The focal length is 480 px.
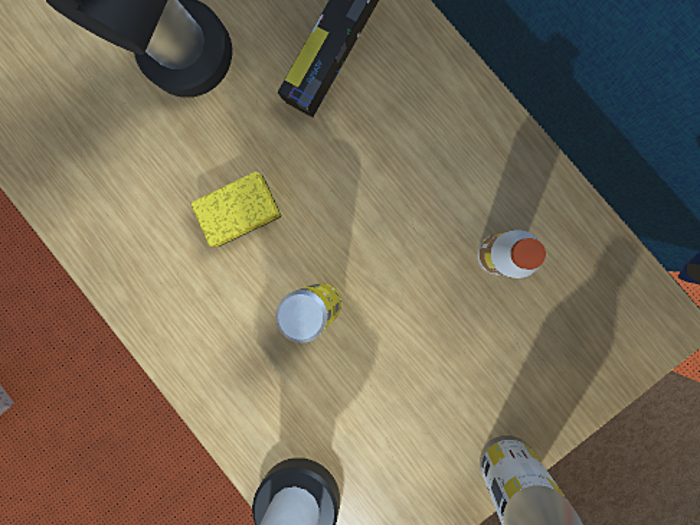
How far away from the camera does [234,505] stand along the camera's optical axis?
61.27 inches

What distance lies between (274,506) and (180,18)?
1.806ft

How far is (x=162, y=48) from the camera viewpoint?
1.743 ft

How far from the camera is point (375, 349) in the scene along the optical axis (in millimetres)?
605

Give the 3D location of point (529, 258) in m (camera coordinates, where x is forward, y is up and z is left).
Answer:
(0.447, 0.004, -0.170)

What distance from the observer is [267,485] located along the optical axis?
0.58 meters

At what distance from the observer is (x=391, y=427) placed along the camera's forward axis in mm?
605

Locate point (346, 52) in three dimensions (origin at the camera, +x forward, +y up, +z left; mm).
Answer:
(591, 263, 5)

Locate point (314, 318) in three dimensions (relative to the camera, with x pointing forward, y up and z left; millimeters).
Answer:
(476, -55, 35)

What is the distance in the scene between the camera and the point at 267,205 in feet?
1.92

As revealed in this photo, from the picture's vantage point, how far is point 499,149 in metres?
0.59

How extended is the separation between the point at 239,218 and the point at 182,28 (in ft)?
0.73

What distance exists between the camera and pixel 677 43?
0.47 meters

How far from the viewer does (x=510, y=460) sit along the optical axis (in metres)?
0.52

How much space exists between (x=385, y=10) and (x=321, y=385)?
0.48m
